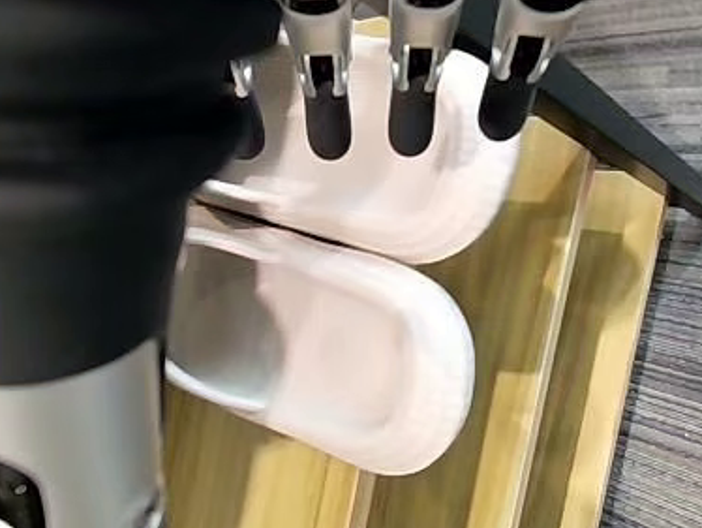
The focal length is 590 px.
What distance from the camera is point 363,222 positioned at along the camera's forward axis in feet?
0.790

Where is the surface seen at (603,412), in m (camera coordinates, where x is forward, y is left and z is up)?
(0.523, -0.215, -0.128)

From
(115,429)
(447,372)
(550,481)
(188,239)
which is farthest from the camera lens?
(550,481)

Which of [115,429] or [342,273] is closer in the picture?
[115,429]

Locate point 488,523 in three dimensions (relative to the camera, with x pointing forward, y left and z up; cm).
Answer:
(38.2, -8.7, -16.6)

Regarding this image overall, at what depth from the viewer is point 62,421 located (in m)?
0.058

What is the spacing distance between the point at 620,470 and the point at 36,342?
2.073ft

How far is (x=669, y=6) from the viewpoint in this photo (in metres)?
0.604

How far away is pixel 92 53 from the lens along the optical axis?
1.72 inches

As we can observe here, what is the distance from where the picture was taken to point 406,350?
21.7cm

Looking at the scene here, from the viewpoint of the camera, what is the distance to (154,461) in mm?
69

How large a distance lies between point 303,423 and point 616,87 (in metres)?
0.539

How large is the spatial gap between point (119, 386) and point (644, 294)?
54.3cm

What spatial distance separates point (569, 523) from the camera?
0.517 m

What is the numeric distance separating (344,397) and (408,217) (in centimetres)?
7.6

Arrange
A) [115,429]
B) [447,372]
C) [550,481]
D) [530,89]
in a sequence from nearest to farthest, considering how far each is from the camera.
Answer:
[115,429] < [530,89] < [447,372] < [550,481]

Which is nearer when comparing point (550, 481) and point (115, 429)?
point (115, 429)

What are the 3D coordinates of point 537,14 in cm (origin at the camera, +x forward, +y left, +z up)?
(11.2, -3.4, 4.6)

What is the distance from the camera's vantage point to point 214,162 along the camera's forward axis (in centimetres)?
6.1

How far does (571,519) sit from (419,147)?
46.0cm

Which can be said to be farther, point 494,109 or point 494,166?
point 494,166

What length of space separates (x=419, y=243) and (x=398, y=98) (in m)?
0.080

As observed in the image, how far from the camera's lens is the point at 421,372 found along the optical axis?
0.210 m
